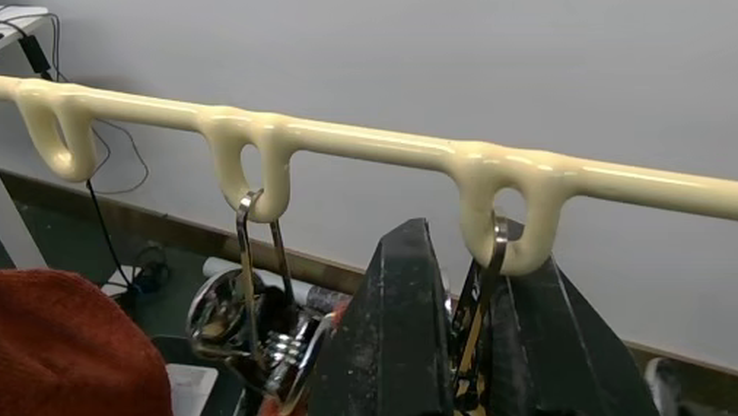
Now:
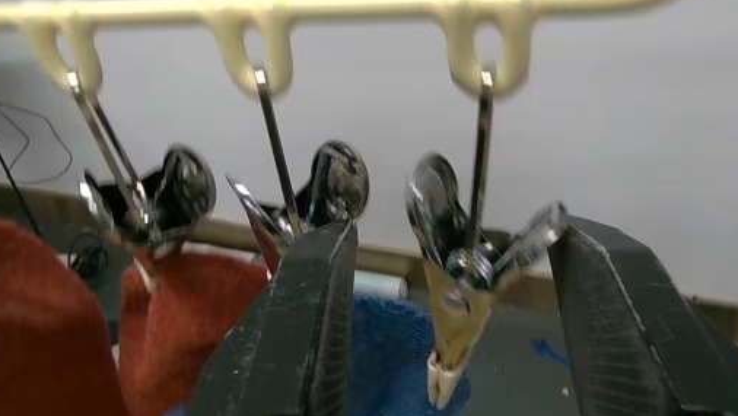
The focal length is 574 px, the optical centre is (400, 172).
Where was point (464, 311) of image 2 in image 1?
moved
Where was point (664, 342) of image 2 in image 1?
on the gripper
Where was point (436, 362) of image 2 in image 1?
moved
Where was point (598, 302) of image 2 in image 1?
on the gripper
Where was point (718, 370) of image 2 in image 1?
on the gripper
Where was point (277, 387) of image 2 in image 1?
on the gripper
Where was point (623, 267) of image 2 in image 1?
on the gripper
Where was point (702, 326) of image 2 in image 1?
on the gripper
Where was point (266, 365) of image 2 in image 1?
on the gripper
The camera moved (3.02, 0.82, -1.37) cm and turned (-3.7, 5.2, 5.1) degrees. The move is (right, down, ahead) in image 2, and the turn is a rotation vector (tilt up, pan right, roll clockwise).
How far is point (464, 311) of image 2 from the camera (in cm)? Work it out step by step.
Match in image 1: it moved, so can't triangulate
Estimated depth ≈ 12.0 cm
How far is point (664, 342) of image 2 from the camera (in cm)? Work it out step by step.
Match in image 1: it moves with the camera, so can't triangulate
Estimated depth ≈ 6.6 cm
